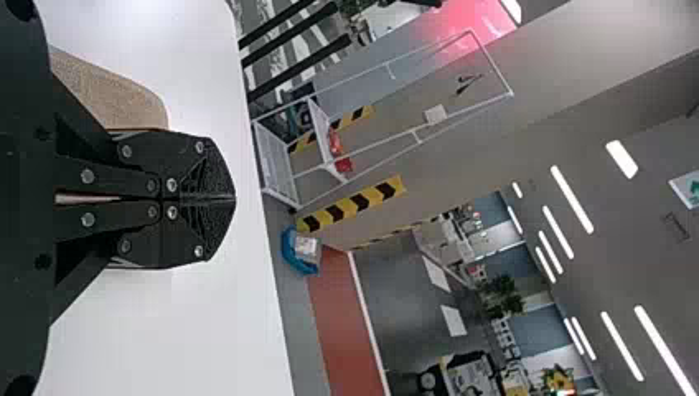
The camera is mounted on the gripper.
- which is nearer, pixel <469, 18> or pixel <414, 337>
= pixel <469, 18>
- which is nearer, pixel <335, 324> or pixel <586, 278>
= pixel <335, 324>
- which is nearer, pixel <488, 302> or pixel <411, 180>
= pixel <411, 180>
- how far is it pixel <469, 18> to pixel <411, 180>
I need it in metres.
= 1.28
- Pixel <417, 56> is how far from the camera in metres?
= 2.52
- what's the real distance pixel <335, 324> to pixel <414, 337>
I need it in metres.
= 2.05
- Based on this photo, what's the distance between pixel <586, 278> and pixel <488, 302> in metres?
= 7.12
